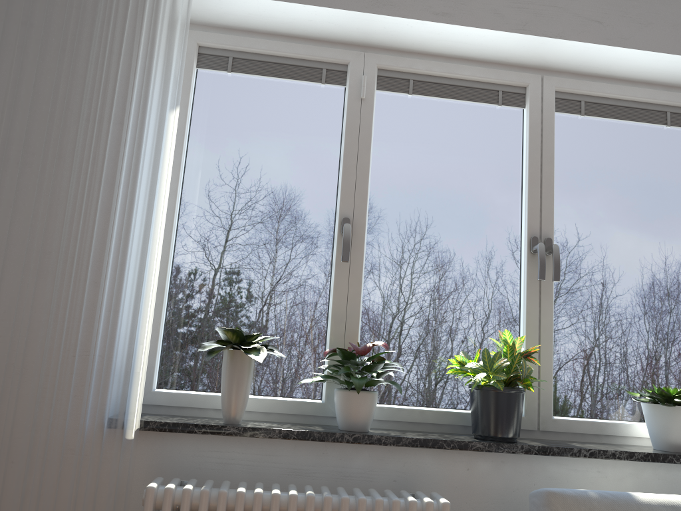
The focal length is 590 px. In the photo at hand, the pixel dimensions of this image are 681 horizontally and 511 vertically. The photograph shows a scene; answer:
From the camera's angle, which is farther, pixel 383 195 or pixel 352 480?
pixel 383 195

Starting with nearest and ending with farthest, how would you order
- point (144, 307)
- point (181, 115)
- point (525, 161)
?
point (144, 307), point (181, 115), point (525, 161)

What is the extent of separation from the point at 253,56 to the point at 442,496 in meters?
1.79

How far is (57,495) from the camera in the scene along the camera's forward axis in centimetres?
172

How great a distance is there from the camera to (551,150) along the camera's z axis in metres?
2.42

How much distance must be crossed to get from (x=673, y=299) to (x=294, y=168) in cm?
163

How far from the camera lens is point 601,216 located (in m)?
2.44

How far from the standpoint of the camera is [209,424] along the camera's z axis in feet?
6.10

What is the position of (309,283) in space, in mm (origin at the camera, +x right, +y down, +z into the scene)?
(-118, 69, 2254)

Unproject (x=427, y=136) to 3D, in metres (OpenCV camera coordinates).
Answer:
(0.36, -0.53, 2.42)

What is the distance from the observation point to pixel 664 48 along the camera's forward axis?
2317 mm

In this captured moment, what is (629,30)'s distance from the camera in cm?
231

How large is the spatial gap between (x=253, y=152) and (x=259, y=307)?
2.01 feet

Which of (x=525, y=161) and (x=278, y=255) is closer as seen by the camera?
(x=278, y=255)

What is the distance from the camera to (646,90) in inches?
99.3

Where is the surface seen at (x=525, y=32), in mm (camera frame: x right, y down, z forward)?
(709, -891, 2258)

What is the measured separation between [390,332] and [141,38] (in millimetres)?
1367

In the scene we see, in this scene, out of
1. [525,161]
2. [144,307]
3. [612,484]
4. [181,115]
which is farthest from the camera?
[525,161]

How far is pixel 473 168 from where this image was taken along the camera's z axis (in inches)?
95.1

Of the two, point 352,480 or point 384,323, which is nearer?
point 352,480

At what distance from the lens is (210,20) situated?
2.32 meters

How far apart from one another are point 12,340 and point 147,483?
0.60 meters

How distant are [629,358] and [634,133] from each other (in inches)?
37.8
